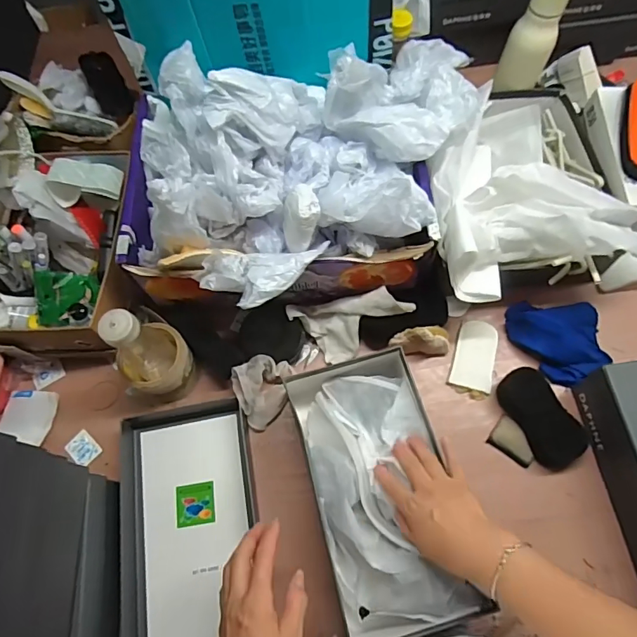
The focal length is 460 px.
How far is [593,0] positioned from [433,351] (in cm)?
63.5

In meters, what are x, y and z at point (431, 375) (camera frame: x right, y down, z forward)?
(0.159, 0.081, 0.650)

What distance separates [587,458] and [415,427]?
0.23 meters

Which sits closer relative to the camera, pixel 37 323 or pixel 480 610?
pixel 480 610

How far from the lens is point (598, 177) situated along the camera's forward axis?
0.65 meters

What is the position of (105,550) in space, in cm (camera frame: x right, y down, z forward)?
(-24.6, 26.8, 53.2)

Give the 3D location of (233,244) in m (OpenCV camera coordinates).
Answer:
(-0.109, -0.095, 0.589)

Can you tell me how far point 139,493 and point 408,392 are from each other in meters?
0.37

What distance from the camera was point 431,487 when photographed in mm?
481

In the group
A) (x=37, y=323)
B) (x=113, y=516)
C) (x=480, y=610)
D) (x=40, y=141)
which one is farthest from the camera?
(x=40, y=141)

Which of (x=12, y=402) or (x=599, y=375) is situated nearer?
(x=599, y=375)

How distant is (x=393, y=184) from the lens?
51.0 centimetres

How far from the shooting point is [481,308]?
694mm

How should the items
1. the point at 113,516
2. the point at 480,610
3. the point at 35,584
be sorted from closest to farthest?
the point at 35,584 < the point at 480,610 < the point at 113,516

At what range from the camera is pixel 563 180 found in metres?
0.55

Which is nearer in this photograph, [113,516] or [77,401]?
[113,516]

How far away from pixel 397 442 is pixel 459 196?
311 millimetres

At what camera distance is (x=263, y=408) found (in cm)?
63.3

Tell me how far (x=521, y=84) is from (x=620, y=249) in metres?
0.33

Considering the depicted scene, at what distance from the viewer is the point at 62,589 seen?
1.509 ft

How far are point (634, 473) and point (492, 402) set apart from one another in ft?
0.57

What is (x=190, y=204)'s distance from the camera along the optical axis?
20.62 inches

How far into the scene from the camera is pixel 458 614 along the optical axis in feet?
1.55
